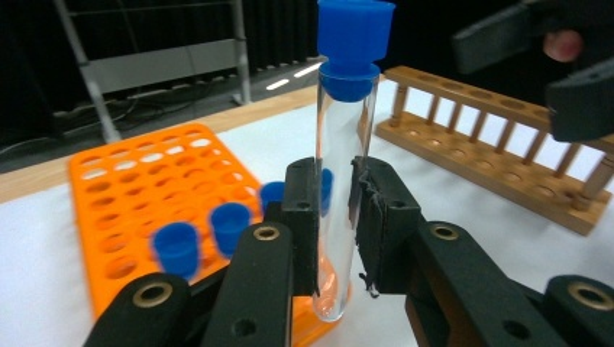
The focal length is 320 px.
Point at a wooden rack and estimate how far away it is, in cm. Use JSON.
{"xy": [569, 200], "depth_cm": 29.5}
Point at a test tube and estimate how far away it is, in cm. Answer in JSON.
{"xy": [355, 20], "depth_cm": 5.9}
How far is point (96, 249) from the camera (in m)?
0.19
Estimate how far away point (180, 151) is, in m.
0.29
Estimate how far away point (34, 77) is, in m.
1.22
